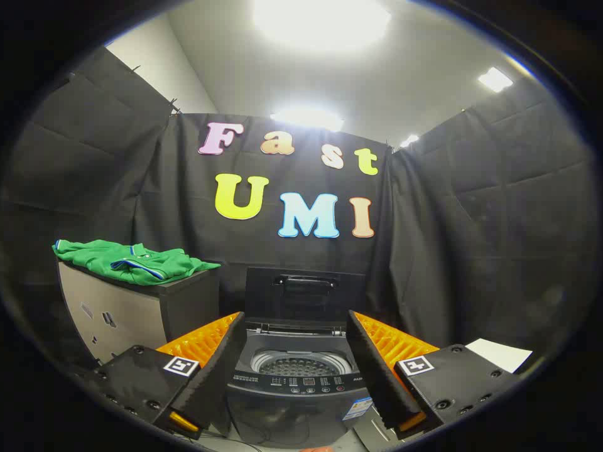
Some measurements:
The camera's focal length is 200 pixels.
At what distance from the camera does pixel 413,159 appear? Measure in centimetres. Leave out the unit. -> 122.8
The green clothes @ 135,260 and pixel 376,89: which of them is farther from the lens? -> pixel 376,89
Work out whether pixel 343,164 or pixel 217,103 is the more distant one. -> pixel 217,103
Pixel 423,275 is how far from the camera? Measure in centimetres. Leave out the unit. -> 93.1
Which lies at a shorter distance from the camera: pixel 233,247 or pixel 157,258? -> pixel 157,258
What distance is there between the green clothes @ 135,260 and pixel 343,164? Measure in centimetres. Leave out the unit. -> 136.6
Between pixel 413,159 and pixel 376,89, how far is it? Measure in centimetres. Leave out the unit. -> 138.5
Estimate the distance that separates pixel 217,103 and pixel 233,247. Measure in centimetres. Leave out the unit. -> 234.7
